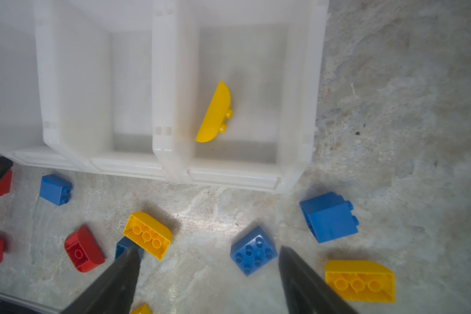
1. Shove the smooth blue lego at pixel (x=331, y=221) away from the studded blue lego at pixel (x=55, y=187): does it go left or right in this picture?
right
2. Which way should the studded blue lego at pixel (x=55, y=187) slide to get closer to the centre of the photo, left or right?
right
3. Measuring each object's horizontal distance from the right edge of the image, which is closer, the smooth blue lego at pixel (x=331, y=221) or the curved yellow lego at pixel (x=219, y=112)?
the smooth blue lego
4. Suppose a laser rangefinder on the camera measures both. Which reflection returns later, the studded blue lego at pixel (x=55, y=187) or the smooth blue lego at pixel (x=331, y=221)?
the studded blue lego
